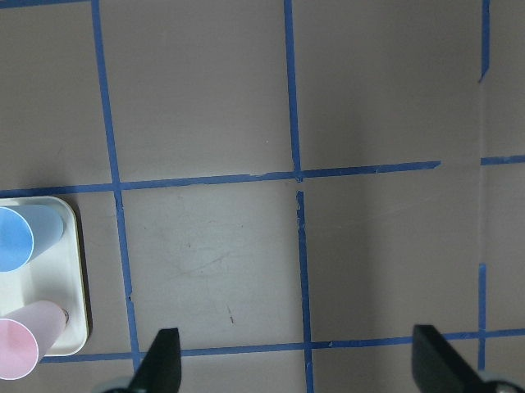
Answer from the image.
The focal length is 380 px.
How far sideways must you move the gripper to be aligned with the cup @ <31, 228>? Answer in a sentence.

Centering the tool tip on the cup @ <31, 228> calls for a sideways translation of 27.7 cm left.

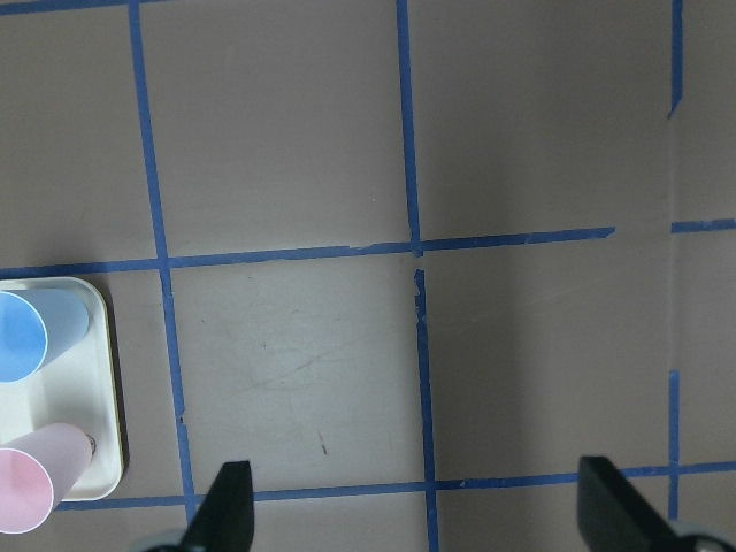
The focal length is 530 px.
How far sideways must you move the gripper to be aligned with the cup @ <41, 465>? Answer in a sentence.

Centering the tool tip on the cup @ <41, 465> calls for a sideways translation of 28.8 cm left.

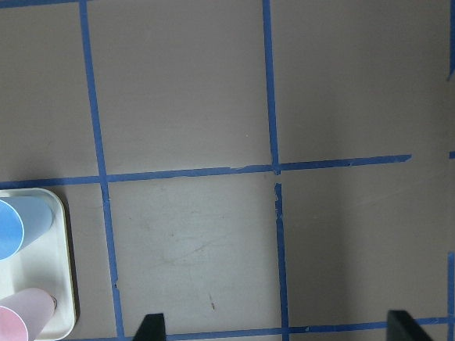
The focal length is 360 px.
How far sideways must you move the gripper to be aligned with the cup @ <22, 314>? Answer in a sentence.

Centering the tool tip on the cup @ <22, 314> calls for a sideways translation of 29.1 cm left.

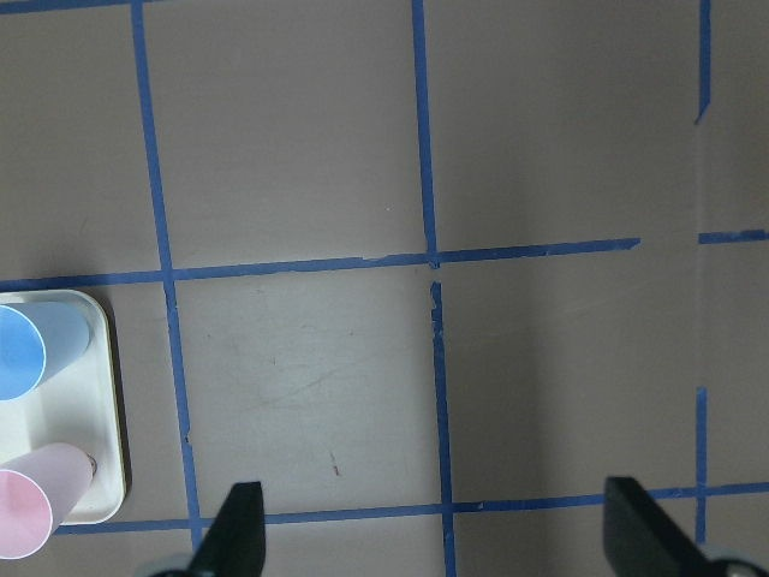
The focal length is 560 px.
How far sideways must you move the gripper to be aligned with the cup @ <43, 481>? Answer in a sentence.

Centering the tool tip on the cup @ <43, 481> calls for a sideways translation of 29.3 cm left.

